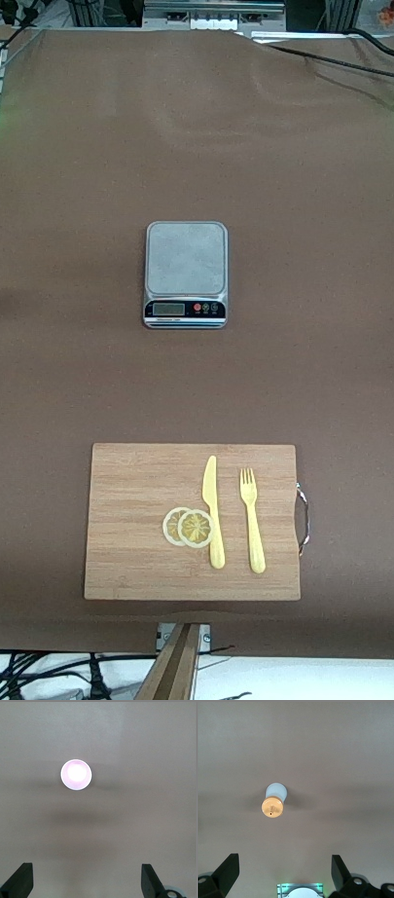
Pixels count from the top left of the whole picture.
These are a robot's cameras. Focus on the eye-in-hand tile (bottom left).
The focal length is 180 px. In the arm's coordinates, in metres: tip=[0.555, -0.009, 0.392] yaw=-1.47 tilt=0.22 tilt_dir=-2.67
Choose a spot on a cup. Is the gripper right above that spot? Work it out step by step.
Cup: pixel (76, 774)
Going straight down, the gripper lands at: (85, 786)
Error right in the picture ≈ -0.022 m
Error up in the picture ≈ 0.028 m
Picture right, in the arm's axes = (cos(yaw), sin(yaw)) = (cos(-1.47), sin(-1.47)) = (0.101, -0.995)
Picture up, in the arm's axes = (-sin(yaw), cos(yaw)) = (0.995, 0.101)
Move = error right * picture right + error up * picture up = -0.022 * (0.101, -0.995) + 0.028 * (0.995, 0.101) = (0.026, 0.025) m
New position = tip + move = (0.555, -0.009) + (0.026, 0.025) = (0.581, 0.016) m
Distance to move = sqrt(0.026^2 + 0.025^2) = 0.036 m
Lined up (within 0.02 m)? 0.036 >= 0.02, so no
